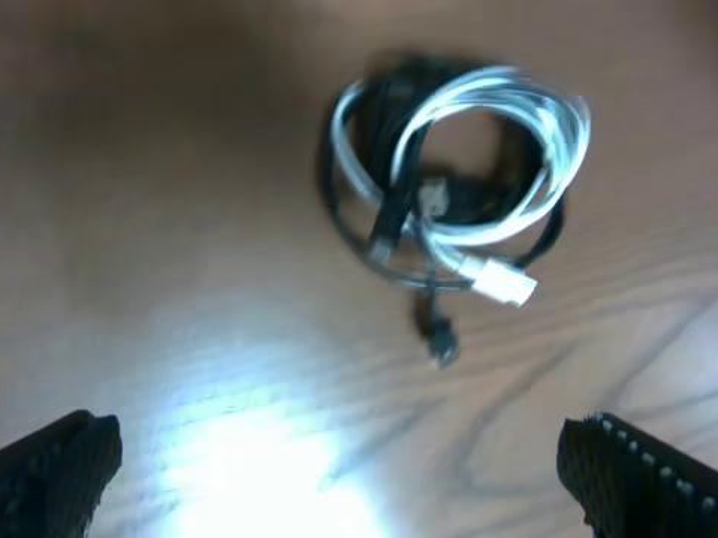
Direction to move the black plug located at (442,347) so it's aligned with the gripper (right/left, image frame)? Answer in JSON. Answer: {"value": "left"}
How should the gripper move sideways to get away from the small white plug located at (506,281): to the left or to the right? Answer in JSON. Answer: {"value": "left"}
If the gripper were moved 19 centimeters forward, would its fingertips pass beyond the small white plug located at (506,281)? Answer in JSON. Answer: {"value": true}
